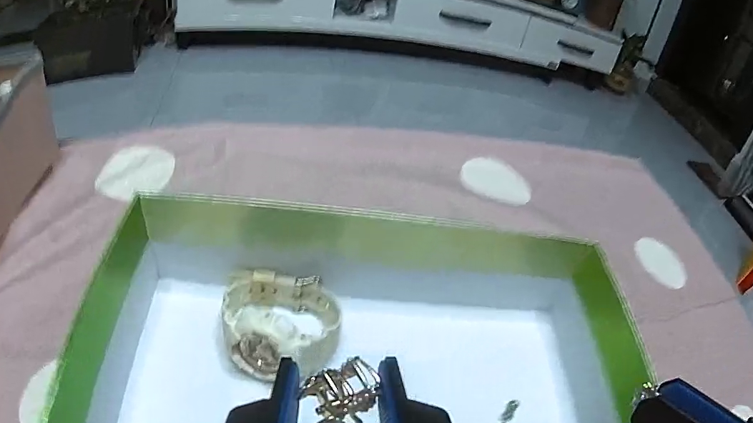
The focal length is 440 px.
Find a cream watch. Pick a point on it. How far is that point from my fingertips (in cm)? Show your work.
Where the fingertips would meet: pixel (335, 372), depth ≈ 13.1 cm
Cream watch: pixel (262, 335), depth ≈ 21.0 cm
Ahead = object depth - fingertip depth = 21.0 - 13.1 = 7.9 cm
Right of the fingertips ≈ -3.5 cm
Down from the fingertips ≈ 0.3 cm
Total distance = sqrt(ahead^2 + right^2 + down^2) = sqrt(7.9^2 + (-3.5)^2 + 0.3^2) = 8.6 cm
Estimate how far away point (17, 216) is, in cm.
28.8
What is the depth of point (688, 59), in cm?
191.4
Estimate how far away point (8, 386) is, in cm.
20.0
